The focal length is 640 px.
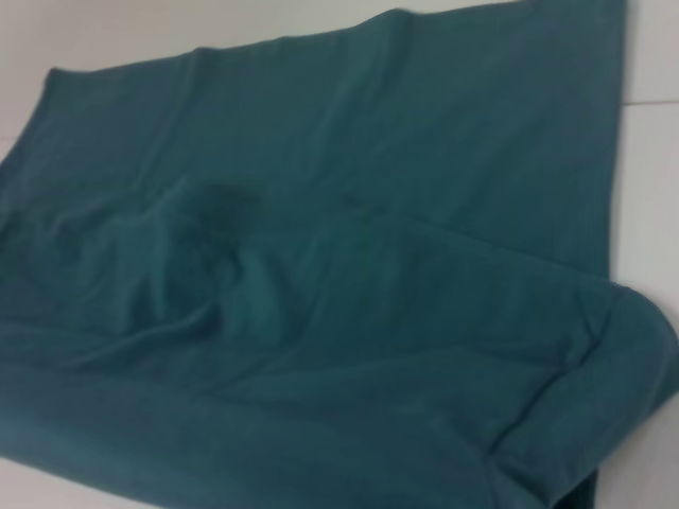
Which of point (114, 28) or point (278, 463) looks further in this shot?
point (114, 28)

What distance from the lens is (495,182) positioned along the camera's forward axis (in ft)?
1.238

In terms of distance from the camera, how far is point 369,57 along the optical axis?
492 mm

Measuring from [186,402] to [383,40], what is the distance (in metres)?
0.306

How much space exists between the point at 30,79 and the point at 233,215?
40.0 cm

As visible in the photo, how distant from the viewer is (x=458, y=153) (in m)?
0.403

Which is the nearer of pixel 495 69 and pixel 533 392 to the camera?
pixel 533 392

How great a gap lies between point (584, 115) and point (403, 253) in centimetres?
13.6

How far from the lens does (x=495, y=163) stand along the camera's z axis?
1.266 ft

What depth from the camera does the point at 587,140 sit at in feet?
1.219

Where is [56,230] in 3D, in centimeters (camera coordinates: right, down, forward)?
(-23.2, -2.1, 52.0)

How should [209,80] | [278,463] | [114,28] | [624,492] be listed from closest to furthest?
[624,492], [278,463], [209,80], [114,28]

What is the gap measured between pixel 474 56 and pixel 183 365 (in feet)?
0.931

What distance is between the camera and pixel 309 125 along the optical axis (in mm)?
473

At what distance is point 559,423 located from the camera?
28.7cm

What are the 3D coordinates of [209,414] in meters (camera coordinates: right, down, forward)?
(-0.076, 0.088, 0.357)

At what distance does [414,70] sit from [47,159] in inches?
13.64

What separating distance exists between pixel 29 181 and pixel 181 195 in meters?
0.186

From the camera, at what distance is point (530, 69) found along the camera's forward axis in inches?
16.56

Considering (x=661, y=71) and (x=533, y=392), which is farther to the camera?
(x=661, y=71)

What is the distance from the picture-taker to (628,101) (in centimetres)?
37.8

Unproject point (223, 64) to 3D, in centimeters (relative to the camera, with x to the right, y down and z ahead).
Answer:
(-10.8, -16.9, 56.6)

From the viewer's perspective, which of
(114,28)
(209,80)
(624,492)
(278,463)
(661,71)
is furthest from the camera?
(114,28)
